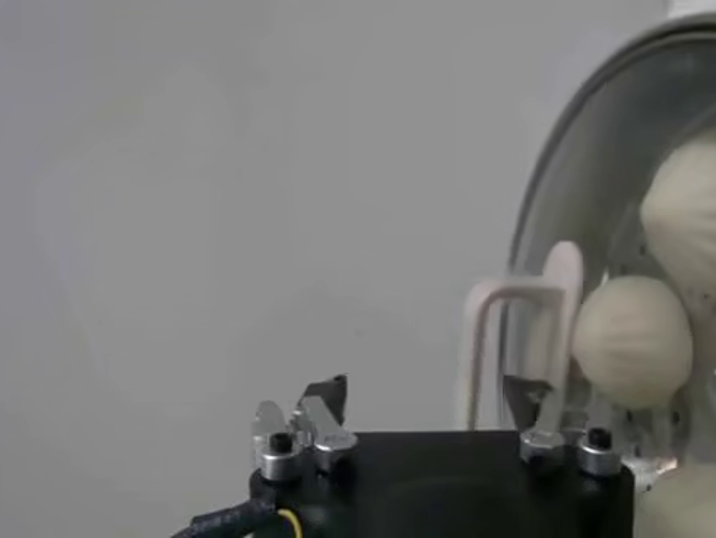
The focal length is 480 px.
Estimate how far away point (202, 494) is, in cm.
55.1
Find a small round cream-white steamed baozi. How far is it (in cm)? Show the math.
Location: (631, 342)
Opposite edges: (632, 277), (632, 408)
Size in pixels = 408 - 277 = 131 px
True size ≈ 7.5 cm
Distance from the camera = focal length × true size / size in pixels = 480 × 7.5 / 131 = 27.5 cm
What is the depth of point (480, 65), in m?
0.508
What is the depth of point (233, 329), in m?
0.528
